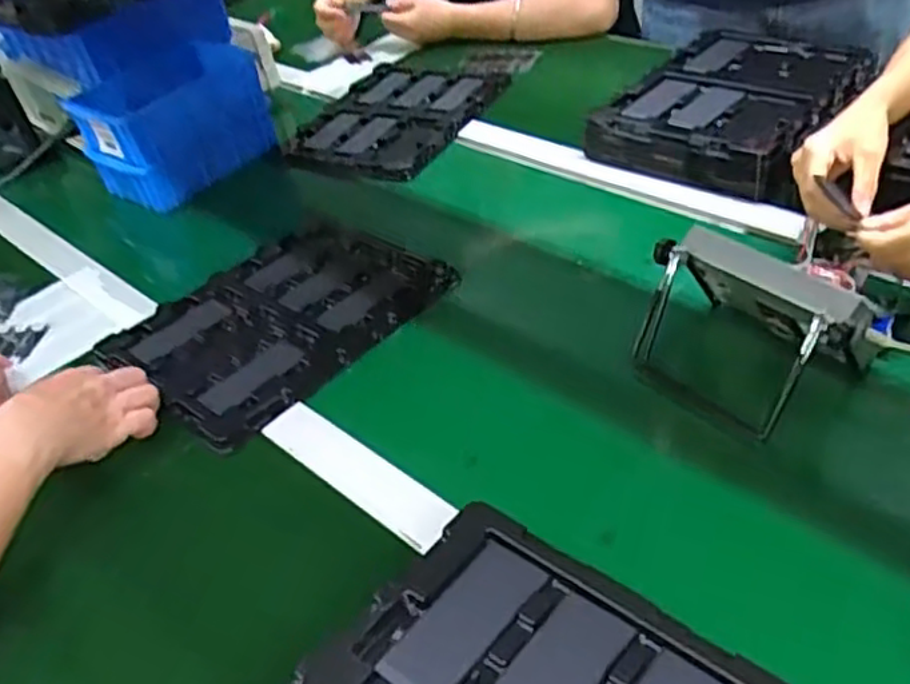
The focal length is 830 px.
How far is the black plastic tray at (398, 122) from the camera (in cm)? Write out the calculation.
Endpoints: (286, 156), (510, 76)
Real size ≈ 31.0 cm
Apparent size = √((510 − 286)² + (156 − 76)²) = 238 px
Depth = focal length × real size ÷ apparent size = 830 × 31.0 ÷ 238 = 108.1 cm
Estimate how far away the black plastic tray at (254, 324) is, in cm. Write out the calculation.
Endpoints: (96, 356), (459, 276)
Real size ≈ 34.4 cm
Apparent size = √((459 − 96)² + (356 − 276)²) = 372 px
Depth = focal length × real size ÷ apparent size = 830 × 34.4 ÷ 372 = 76.8 cm
